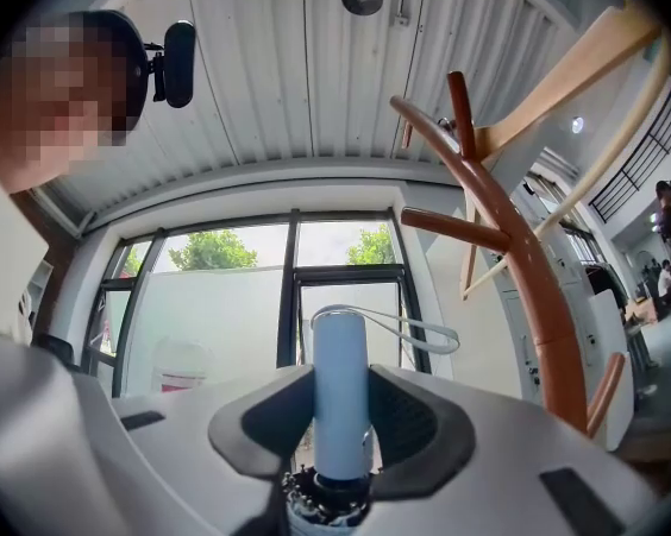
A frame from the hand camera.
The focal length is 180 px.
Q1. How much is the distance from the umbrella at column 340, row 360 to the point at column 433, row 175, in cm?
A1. 198.5 cm

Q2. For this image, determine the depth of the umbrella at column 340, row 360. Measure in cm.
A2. 9.5 cm

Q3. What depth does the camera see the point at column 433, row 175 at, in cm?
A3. 153.8 cm

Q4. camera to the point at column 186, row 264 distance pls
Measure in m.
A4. 1.567 m

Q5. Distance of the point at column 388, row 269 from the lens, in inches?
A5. 55.3 in

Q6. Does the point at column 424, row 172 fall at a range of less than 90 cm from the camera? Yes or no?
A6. No

